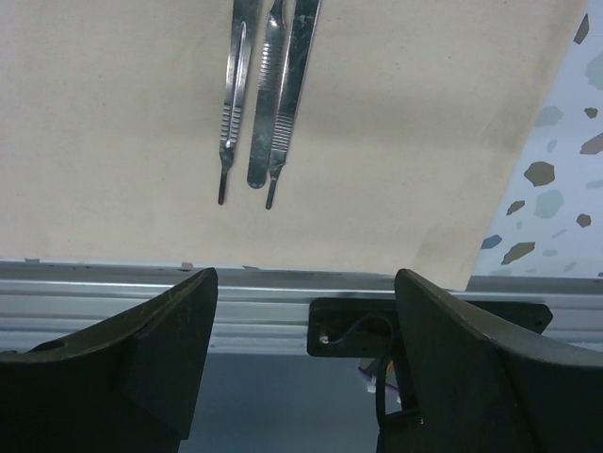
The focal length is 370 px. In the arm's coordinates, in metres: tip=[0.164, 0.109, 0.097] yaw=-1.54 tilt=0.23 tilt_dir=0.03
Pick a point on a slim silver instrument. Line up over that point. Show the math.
Slim silver instrument: at (284, 112)
Going straight down, the gripper lands at: (306, 170)
Gap right in the picture ≈ -0.012 m
Gap up in the picture ≈ 0.035 m
Picture right, in the arm's axes = (cos(yaw), sin(yaw)) = (cos(-1.54), sin(-1.54)) = (0.031, -1.000)
Picture up, in the arm's axes = (-sin(yaw), cos(yaw)) = (1.000, 0.031)
Move = gap right * picture right + gap up * picture up = -0.012 * (0.031, -1.000) + 0.035 * (1.000, 0.031) = (0.035, 0.013) m
Goal = tip + move = (0.164, 0.109) + (0.035, 0.013) = (0.199, 0.122) m
Distance to move = sqrt(0.035^2 + 0.013^2) = 0.037 m
Lined up before the move (within 0.02 m)? 0.037 >= 0.02, so no
